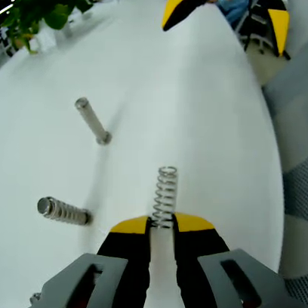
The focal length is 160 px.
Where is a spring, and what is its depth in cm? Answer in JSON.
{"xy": [166, 193], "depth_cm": 13.2}
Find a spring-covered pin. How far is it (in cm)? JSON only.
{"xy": [63, 211], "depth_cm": 9.2}
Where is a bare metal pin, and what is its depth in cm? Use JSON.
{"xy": [92, 120], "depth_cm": 13.7}
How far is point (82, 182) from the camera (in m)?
0.14
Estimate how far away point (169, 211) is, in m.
0.12
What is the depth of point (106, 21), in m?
0.45
